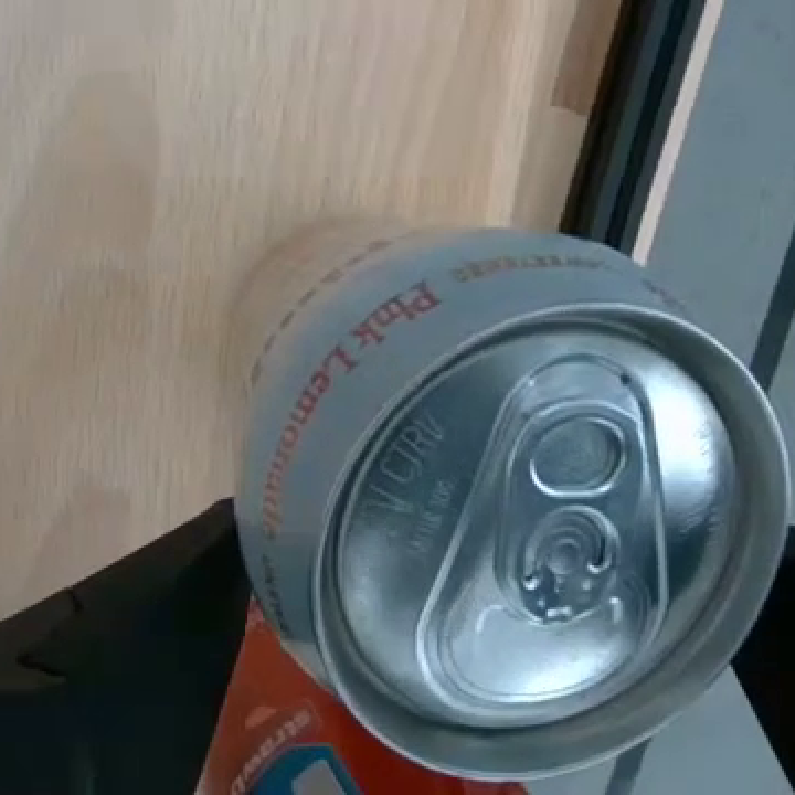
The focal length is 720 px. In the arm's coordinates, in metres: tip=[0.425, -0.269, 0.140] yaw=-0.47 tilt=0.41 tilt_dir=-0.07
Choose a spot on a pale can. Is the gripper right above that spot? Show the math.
Pale can: at (489, 509)
Where the gripper would land: (487, 524)
Error right in the picture ≈ -0.014 m
Error up in the picture ≈ 0.013 m
Picture right, in the arm's axes = (cos(yaw), sin(yaw)) = (cos(-0.47), sin(-0.47)) = (0.892, -0.453)
Picture up, in the arm's axes = (-sin(yaw), cos(yaw)) = (0.453, 0.892)
Move = error right × picture right + error up × picture up = -0.014 × (0.892, -0.453) + 0.013 × (0.453, 0.892) = (-0.007, 0.018) m
Goal = tip + move = (0.425, -0.269) + (-0.007, 0.018) = (0.418, -0.251) m
Length of the move = √((-0.007)² + 0.018²) = 0.019 m
Lined up (within 0.02 m)? 0.019 < 0.02, so yes
